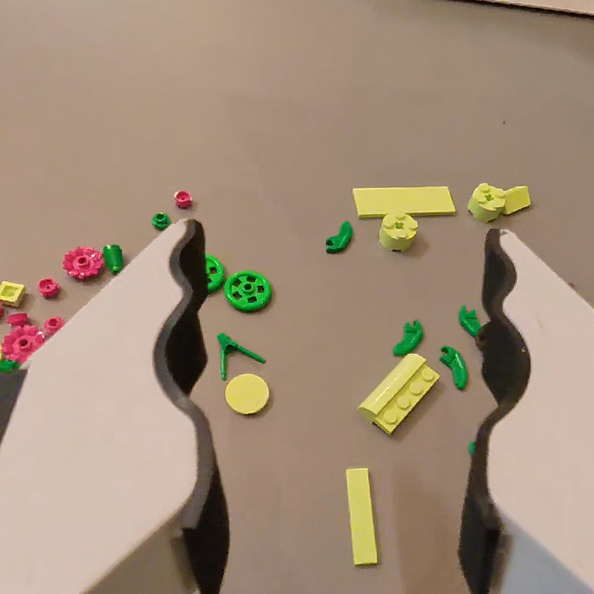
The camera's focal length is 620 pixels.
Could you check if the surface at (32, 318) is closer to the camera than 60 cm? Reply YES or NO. YES.
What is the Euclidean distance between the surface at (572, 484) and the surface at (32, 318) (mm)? I'd say 220 mm.
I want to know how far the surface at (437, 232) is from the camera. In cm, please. It's roughly 28.9 cm from the lens.
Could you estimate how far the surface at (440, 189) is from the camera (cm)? About 29.9 cm from the camera.
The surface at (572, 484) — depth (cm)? Close to 7.2 cm.
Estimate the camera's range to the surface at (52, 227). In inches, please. Around 10.7 in.
